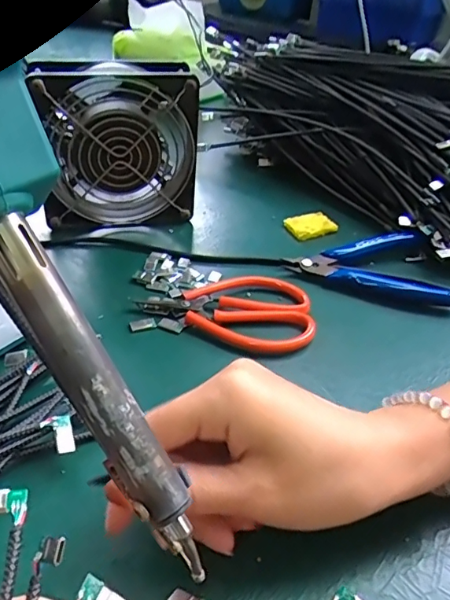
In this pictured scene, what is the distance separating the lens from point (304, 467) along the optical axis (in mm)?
191

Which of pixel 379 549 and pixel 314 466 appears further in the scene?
pixel 379 549

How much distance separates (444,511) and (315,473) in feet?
0.302

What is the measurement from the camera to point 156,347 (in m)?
0.317

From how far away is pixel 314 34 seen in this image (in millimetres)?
1220

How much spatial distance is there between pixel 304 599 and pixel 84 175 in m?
0.309

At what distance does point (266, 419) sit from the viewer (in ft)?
0.634

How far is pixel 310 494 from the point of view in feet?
0.628

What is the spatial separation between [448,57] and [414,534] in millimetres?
546

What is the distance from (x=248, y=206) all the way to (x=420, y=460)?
0.323 meters

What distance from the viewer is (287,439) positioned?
0.193m

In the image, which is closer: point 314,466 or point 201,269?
point 314,466

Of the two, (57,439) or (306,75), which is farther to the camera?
(306,75)

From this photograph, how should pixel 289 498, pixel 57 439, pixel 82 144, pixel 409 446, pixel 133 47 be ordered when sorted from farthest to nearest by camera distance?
pixel 133 47 > pixel 82 144 > pixel 57 439 > pixel 409 446 > pixel 289 498

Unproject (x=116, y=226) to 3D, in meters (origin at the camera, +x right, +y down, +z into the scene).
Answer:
(-0.090, -0.061, 0.419)

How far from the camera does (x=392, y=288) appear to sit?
1.168 ft

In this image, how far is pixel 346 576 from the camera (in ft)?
0.705

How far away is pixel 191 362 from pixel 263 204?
21.4cm

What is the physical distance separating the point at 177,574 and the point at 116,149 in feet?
0.932

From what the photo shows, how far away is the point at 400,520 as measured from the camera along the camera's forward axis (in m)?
0.234

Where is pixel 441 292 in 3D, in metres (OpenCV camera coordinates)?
(0.149, -0.005, 0.353)

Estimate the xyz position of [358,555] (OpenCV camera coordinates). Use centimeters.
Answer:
(5.7, 10.9, 22.2)

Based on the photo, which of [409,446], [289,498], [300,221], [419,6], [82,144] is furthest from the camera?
[419,6]
